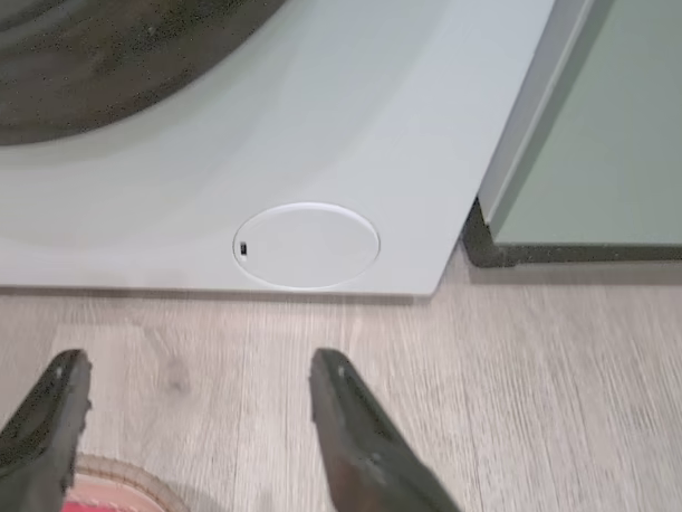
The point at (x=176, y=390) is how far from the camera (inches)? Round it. 18 inches
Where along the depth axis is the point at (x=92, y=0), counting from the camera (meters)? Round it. 0.23 meters
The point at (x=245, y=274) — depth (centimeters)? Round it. 46 centimeters
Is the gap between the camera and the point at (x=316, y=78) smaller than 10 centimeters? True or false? false
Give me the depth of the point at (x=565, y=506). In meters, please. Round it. 0.45 meters
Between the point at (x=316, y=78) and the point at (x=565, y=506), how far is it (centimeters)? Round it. 36 centimeters
